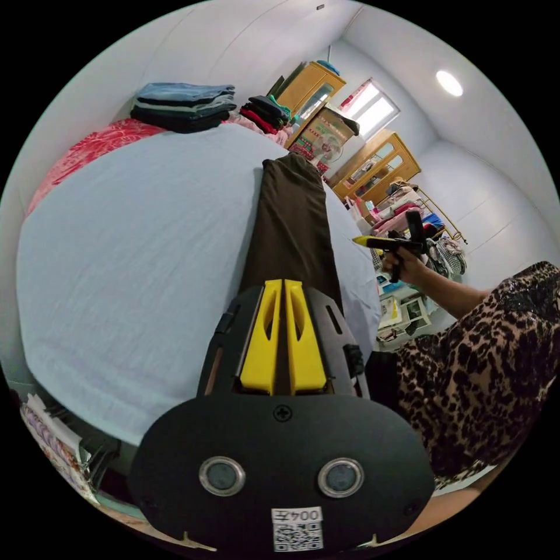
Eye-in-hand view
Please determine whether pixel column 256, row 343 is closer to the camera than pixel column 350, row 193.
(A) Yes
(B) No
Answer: A
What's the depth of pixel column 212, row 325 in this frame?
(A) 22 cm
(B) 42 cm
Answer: A
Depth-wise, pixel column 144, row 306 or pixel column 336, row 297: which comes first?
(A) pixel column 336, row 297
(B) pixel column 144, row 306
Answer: B
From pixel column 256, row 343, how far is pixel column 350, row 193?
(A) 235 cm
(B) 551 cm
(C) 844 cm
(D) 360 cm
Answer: D
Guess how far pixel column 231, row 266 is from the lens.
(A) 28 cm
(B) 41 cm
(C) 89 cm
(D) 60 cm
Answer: A
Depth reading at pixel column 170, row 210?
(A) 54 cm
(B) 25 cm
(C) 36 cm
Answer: B
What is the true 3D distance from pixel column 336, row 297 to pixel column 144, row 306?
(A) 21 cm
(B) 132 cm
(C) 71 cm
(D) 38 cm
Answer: D
